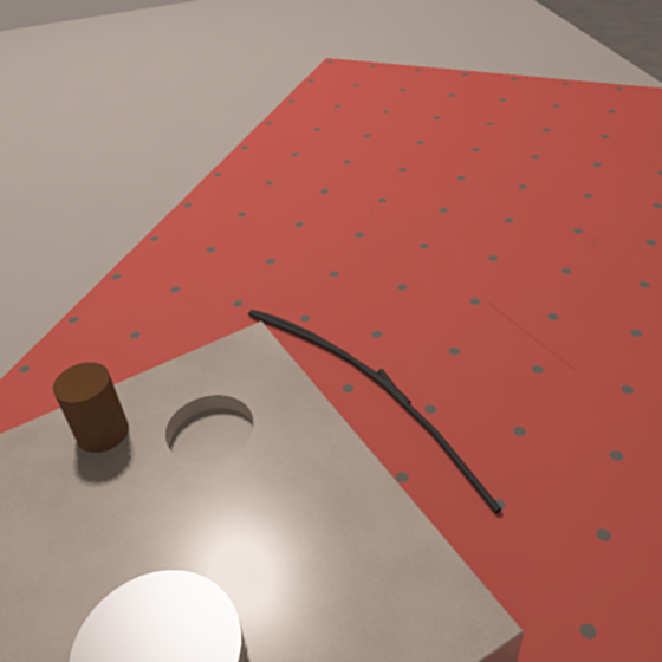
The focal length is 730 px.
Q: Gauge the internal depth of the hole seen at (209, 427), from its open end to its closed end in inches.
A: 0.3 inches
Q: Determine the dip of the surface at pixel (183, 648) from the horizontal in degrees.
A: 0°
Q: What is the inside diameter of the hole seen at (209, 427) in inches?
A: 1.4 inches
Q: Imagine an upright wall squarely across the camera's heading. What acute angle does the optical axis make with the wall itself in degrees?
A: 48°
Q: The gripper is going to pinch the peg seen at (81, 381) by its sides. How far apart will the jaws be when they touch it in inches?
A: 0.8 inches
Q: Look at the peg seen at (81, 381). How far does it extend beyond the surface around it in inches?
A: 1.1 inches
